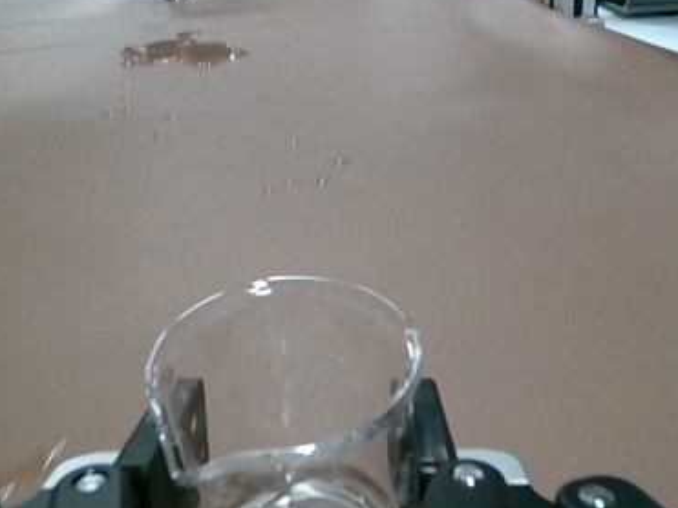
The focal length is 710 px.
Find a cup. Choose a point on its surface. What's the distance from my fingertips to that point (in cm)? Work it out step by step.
Where the fingertips would meet: pixel (301, 410), depth ≈ 16.4 cm
Cup: pixel (293, 474), depth ≈ 13.2 cm
Ahead = object depth - fingertip depth = 13.2 - 16.4 = -3.2 cm
Right of the fingertips ≈ 0.1 cm
Down from the fingertips ≈ 0.0 cm
Total distance = sqrt(ahead^2 + right^2 + down^2) = sqrt((-3.2)^2 + 0.1^2 + 0.0^2) = 3.2 cm
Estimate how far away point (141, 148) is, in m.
0.476
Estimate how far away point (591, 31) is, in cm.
68.5
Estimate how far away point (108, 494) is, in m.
0.111
